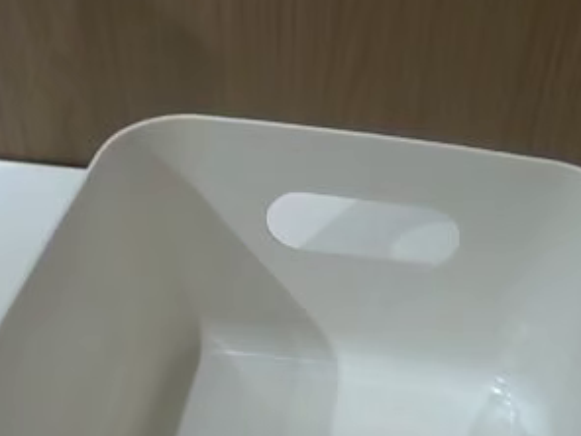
depth at pixel <456, 28> ... 0.381 meters
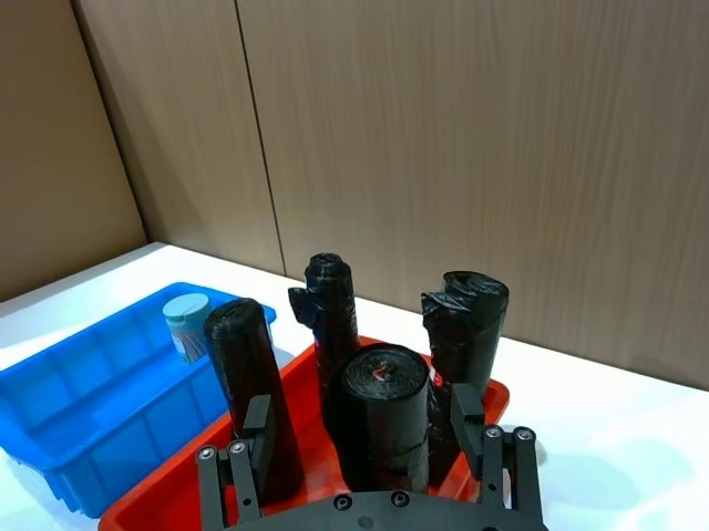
depth at pixel <645, 446> ... 0.353 meters
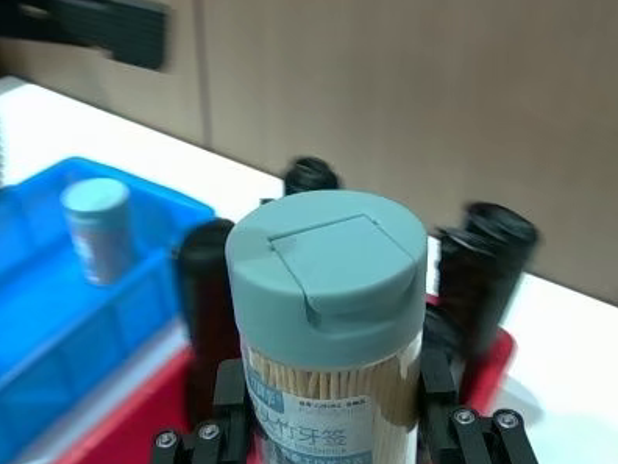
depth at pixel <258, 138> ... 0.679 meters
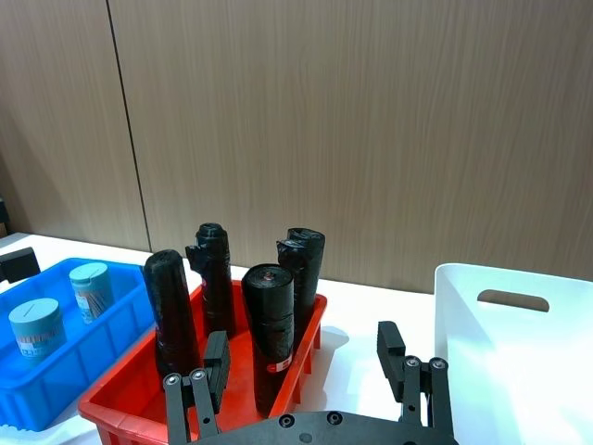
depth at pixel <514, 43> ... 0.450 meters
